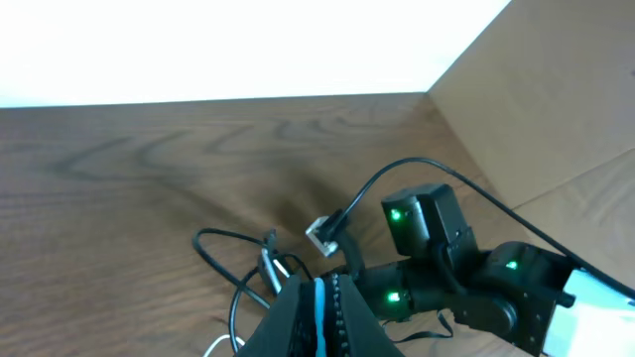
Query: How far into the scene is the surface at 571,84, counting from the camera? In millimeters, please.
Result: 687 millimeters
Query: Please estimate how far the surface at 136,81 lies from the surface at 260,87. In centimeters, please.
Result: 21.6 centimeters
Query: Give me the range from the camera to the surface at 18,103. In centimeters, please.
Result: 42.7 centimeters
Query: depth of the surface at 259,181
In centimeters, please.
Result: 54.0 centimeters
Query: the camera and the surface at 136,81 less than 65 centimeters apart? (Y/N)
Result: Y
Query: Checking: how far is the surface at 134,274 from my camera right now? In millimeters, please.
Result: 389 millimeters
